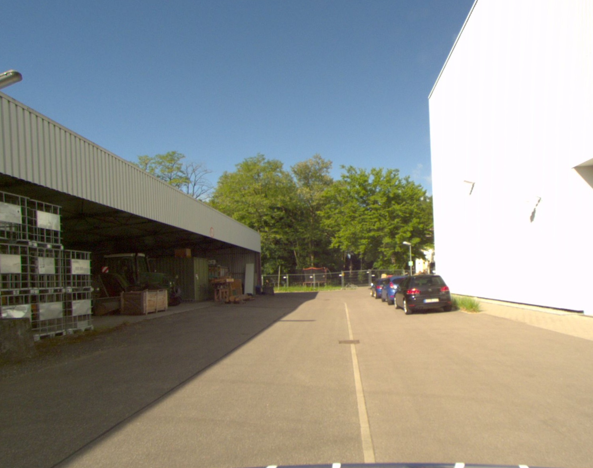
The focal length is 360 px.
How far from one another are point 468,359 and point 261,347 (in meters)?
4.61

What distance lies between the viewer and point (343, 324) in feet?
42.0

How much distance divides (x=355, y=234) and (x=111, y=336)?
34.3 meters

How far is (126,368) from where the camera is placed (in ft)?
22.7

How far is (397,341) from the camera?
888cm

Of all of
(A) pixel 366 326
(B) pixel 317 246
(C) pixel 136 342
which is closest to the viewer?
(C) pixel 136 342

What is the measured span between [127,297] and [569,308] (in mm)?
16172

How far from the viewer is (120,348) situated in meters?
8.99

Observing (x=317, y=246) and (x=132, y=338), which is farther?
(x=317, y=246)

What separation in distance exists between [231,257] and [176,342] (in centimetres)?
2508

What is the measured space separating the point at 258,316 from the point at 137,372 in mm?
8987

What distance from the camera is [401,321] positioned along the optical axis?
12.3 metres

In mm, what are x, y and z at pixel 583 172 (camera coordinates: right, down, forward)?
(8408, -1801, 10032)

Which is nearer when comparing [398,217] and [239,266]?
[239,266]

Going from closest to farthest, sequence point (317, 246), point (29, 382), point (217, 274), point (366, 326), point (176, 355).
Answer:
1. point (29, 382)
2. point (176, 355)
3. point (366, 326)
4. point (217, 274)
5. point (317, 246)

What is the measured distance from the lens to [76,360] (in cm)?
782

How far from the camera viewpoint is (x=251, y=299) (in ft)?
82.1

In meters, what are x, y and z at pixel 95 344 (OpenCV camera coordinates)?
(-5.11, 2.89, 9.80)

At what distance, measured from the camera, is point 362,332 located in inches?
425

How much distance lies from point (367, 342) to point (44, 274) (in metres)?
8.28

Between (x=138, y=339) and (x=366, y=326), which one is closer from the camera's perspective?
(x=138, y=339)

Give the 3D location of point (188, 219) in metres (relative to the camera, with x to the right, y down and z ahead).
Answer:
(-5.04, -0.59, 18.60)

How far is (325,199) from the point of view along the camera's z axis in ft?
161
